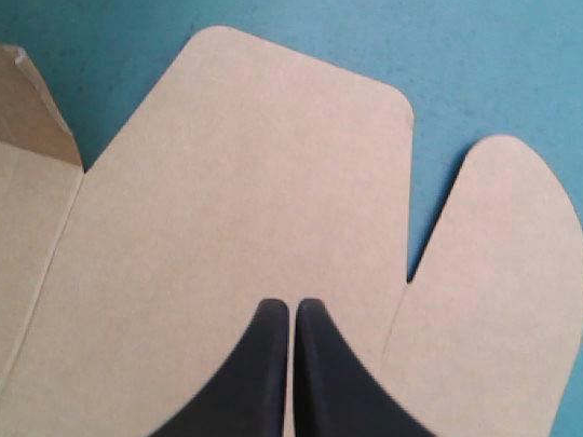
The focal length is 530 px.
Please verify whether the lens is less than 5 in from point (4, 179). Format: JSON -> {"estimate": false}
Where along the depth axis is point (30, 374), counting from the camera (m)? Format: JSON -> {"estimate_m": 0.284}
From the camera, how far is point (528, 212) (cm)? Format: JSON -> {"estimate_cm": 30.0}
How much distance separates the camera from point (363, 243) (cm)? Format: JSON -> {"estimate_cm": 29.5}
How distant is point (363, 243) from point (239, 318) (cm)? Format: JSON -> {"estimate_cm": 7.9}
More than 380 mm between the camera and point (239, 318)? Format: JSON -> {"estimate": false}
